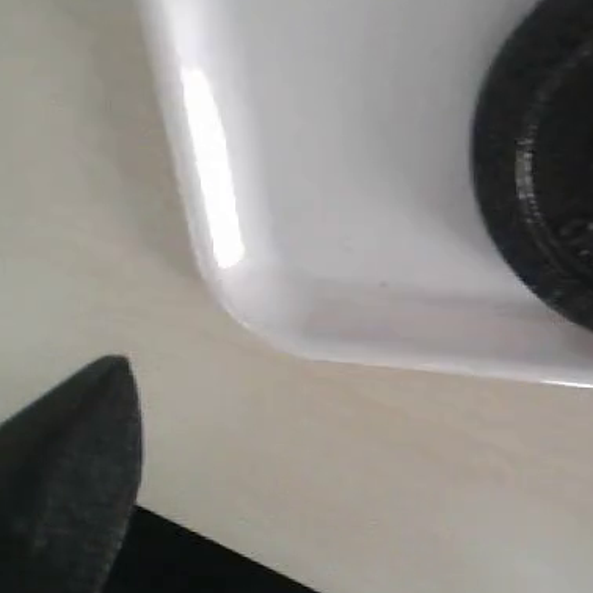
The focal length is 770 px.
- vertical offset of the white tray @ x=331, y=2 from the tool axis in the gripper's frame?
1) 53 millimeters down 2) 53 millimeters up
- 2) 53 millimeters up
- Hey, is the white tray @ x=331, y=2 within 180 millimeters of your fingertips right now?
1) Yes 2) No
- 1) Yes
